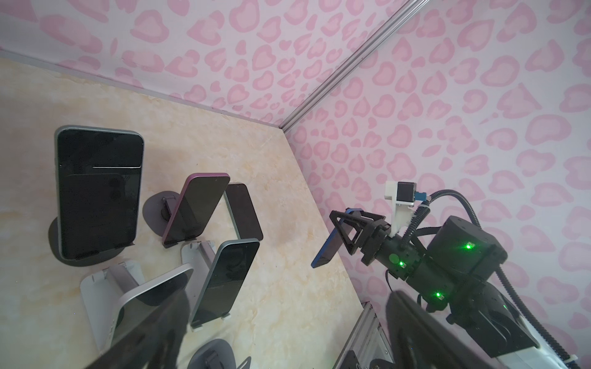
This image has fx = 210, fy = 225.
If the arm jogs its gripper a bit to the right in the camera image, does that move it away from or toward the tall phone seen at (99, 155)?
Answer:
Away from.
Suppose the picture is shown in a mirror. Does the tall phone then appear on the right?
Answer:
Yes.
